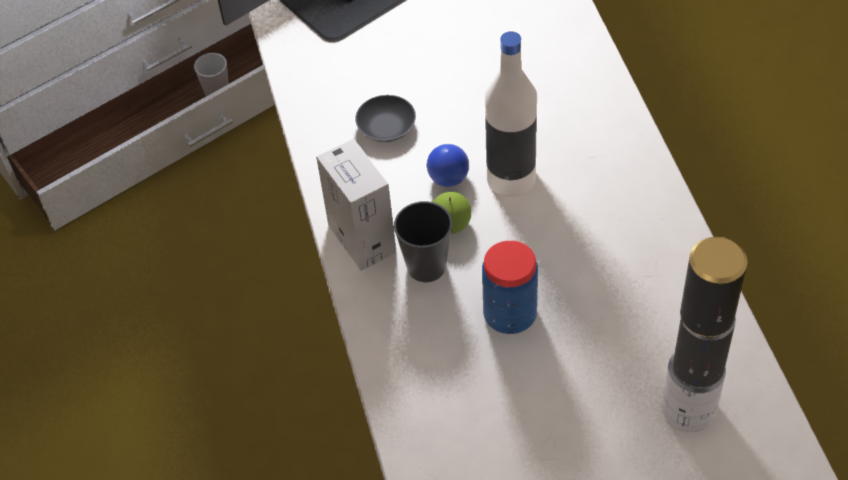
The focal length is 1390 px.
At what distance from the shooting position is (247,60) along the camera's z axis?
3229 mm

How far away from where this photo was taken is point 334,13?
2.368 metres

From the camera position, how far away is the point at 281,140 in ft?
10.154

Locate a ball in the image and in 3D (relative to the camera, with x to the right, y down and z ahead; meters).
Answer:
[447,165], at (0.035, -0.112, 2.091)

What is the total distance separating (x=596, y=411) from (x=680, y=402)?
0.425 ft

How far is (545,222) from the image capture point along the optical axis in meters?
2.092

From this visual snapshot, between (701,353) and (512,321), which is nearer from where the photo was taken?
(701,353)

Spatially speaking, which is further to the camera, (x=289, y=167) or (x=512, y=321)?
(x=289, y=167)

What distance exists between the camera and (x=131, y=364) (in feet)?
9.066

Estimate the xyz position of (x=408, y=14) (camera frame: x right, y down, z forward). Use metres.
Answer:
(-0.026, -0.385, 2.372)

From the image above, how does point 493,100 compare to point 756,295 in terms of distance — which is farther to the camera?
point 756,295

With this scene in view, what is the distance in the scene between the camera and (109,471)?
2623mm

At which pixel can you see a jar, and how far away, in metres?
(510, 287), 1.884 metres

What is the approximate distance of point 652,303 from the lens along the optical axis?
1.995m

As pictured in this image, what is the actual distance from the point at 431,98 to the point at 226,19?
13.96 inches

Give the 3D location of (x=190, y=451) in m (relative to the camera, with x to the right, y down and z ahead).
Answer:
(-0.443, 0.401, 2.640)

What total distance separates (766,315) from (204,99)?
4.136 ft

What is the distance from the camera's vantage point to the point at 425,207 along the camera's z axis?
78.81 inches

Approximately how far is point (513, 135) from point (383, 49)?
40.8cm
